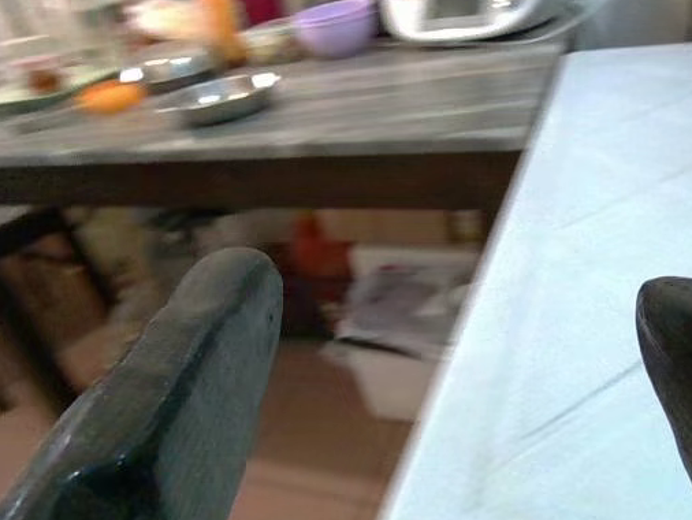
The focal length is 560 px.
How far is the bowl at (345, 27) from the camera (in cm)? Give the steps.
Real span ≈ 13.3 cm
Edge pixels: (296, 35), (375, 23)
Apparent span = √((375 - 296)² + (35 - 23)²) = 80 px
Distance = focal length × real span / apparent span = 560 × 13.3 / 80 = 93.1 cm
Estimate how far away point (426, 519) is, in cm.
18.7
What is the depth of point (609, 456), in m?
0.199
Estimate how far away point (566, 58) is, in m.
0.760
